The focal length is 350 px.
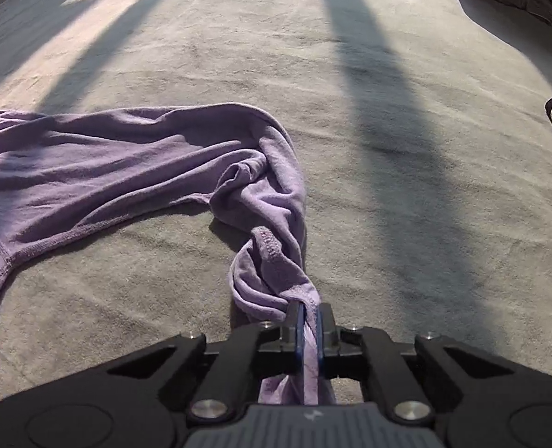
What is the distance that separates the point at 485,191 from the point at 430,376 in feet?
0.666

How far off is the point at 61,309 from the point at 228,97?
0.714 ft

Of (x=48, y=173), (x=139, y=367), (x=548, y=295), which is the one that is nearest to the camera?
(x=139, y=367)

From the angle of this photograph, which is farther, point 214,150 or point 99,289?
point 214,150

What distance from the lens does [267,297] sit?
0.158 m

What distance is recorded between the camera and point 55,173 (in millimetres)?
237

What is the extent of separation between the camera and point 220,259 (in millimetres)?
196

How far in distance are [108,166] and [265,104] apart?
138 millimetres

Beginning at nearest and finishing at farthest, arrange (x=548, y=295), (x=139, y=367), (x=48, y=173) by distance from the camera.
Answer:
(x=139, y=367) < (x=548, y=295) < (x=48, y=173)

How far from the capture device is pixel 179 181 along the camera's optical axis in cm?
22.4

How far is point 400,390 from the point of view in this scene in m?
0.061

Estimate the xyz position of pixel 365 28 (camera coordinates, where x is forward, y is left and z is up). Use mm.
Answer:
(381, -109, 251)

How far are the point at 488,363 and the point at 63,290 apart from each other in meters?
0.219

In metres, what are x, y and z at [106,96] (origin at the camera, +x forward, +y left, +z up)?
(0.299, 0.171, 0.125)

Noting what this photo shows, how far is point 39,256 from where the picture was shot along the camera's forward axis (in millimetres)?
199

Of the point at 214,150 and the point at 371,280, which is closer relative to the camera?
the point at 371,280

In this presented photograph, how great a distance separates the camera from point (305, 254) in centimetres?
19.7

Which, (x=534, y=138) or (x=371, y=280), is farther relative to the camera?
(x=534, y=138)

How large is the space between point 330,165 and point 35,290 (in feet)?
0.723

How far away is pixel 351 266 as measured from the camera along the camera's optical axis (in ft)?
0.630

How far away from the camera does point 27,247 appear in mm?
198

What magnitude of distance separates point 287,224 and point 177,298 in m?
0.073

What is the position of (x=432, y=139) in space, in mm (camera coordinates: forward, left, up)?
(255, -126, 70)
